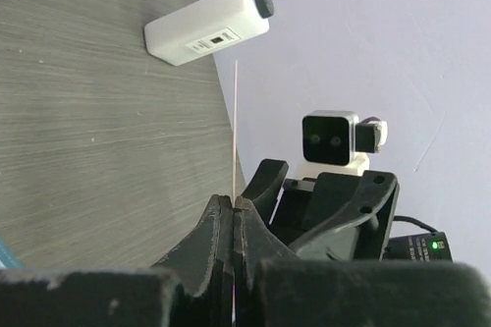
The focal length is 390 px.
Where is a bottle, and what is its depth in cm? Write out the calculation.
Position in the image: (232, 16)
Opposite edges: (146, 48), (271, 0)
Apparent size = sqrt((271 - 146)^2 + (48 - 0)^2) = 134 px
Actual size: about 18.3 cm
Distance = focal length * actual size / apparent size = 390 * 18.3 / 134 = 53.3 cm
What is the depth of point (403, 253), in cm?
30.6
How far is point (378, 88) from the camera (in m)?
0.675
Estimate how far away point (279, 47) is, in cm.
73.4
